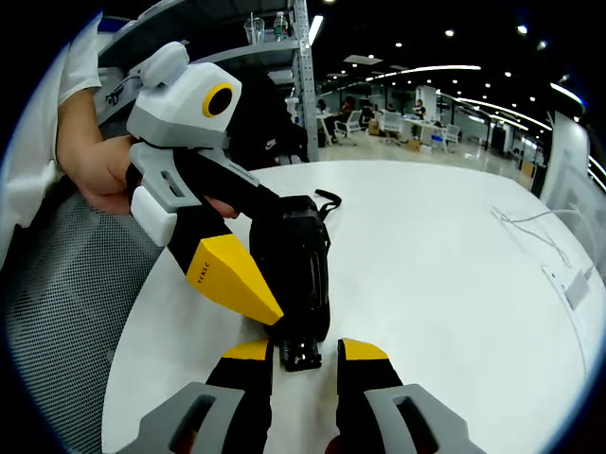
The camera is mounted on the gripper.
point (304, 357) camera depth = 0.12 metres
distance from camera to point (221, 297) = 0.08 metres
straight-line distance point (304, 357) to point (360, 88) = 6.37 metres
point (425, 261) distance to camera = 0.19 metres
